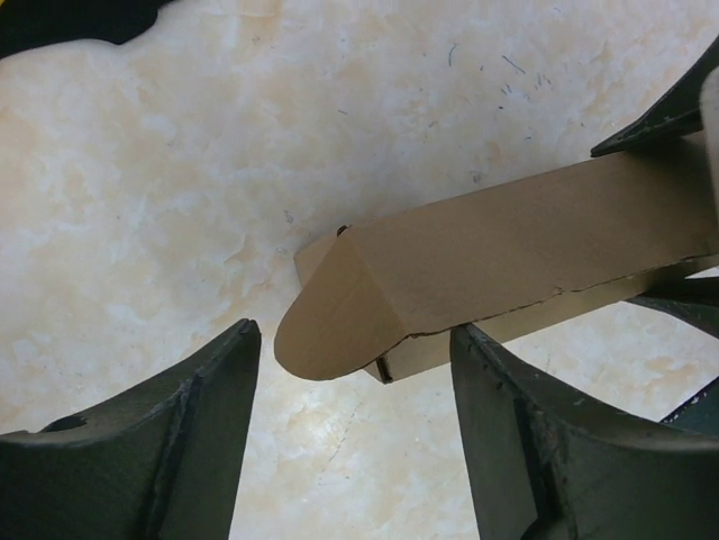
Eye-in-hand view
Query: Say the black cloth at pixel <29, 23> is blown leftward. Does it drift toward the middle or the edge of the image?
Result: the edge
Query: Suppose the cardboard at pixel <509, 258> moved straight down the image without any sideways drift. Would it end up in the left half of the frame?
Result: no
